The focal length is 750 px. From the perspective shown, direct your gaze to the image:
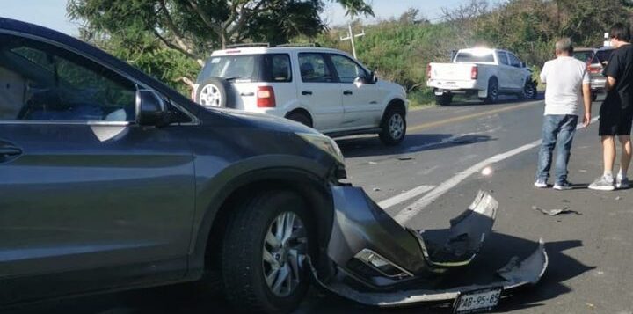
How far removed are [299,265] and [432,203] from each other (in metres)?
3.61

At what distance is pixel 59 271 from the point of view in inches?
148

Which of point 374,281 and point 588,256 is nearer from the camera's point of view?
point 374,281

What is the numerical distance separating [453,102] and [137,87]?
2402 centimetres

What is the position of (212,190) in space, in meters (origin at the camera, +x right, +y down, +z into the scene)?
(-0.59, 0.19, 4.23)

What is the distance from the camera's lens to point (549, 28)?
145ft

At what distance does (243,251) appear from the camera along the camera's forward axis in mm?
4406

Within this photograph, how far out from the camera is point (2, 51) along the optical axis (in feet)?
12.6

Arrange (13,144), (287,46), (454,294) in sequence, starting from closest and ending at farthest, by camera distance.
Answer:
(13,144)
(454,294)
(287,46)

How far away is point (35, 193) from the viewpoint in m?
3.64

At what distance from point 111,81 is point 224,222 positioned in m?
1.05

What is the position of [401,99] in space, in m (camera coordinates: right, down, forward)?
(1.63, -1.10, 14.41)

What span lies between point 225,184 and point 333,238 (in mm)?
892

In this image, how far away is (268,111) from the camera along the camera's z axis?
38.3 ft

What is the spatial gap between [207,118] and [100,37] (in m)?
24.5

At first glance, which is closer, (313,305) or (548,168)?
(313,305)

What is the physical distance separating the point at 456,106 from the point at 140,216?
71.3 feet

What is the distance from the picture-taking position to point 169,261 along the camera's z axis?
4.18 metres

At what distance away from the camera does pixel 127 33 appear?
2688 cm

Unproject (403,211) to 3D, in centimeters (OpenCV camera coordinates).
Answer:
(90, 56, 771)

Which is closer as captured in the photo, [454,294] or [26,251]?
[26,251]

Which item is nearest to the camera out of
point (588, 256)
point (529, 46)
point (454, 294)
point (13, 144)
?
point (13, 144)

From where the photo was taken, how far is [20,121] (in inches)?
147
